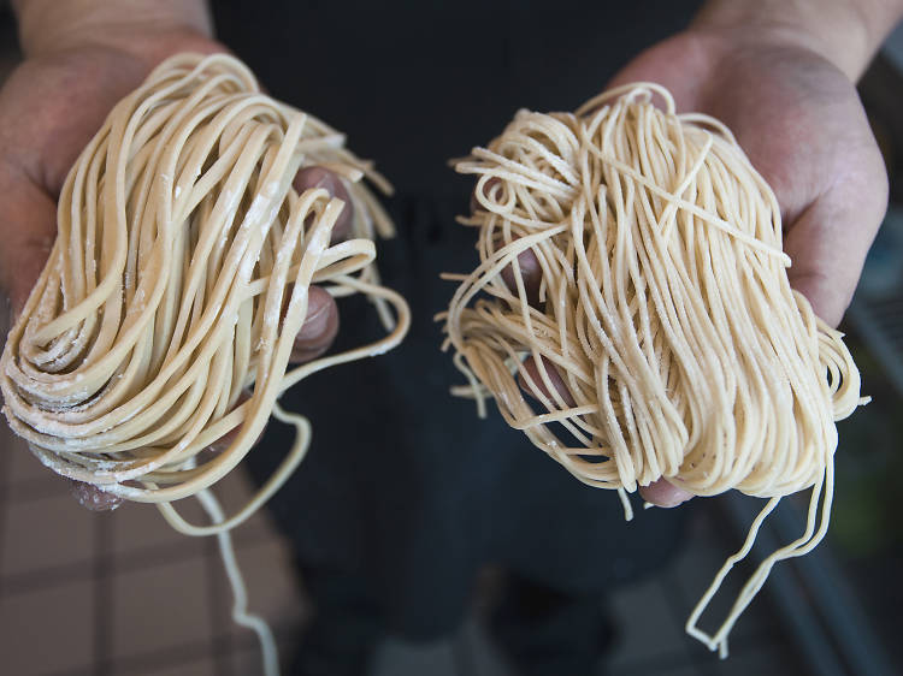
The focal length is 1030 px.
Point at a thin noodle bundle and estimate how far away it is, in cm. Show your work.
Pixel: (648, 315)
Edges: (518, 113), (807, 551)
Apparent size = sqrt((807 - 518)^2 + (551 - 113)^2) = 525 px
Actual size ≈ 17.0 cm
Distance = focal length * actual size / apparent size = 1030 * 17.0 / 525 = 33.4 cm
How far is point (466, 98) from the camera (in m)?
0.457
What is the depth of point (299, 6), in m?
0.441
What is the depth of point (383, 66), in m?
0.452
